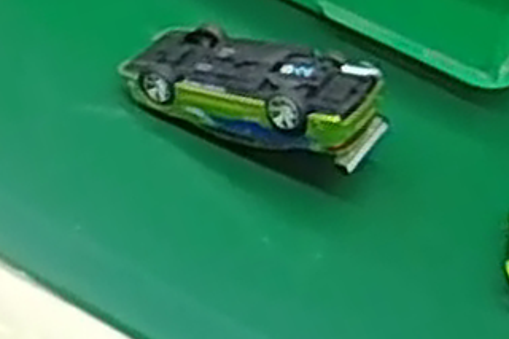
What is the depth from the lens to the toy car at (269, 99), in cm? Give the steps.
Edge pixels: (122, 63), (388, 126)
Actual span across the view ≈ 13.5 cm
Span in the image = √((388 − 122)² + (126 − 63)²) = 273 px
Focal length ≈ 1230 px
Depth = focal length × actual span ÷ span in the image = 1230 × 13.5 ÷ 273 = 60.8 cm
